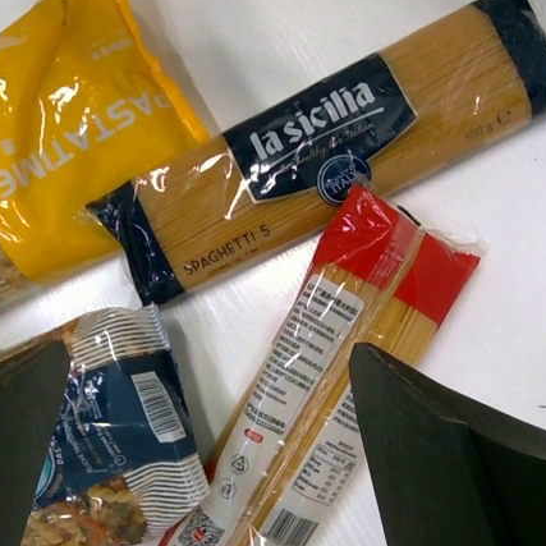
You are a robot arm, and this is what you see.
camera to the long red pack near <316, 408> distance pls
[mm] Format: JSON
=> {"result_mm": 281}
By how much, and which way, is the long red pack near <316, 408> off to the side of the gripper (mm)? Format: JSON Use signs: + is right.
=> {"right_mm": 56}
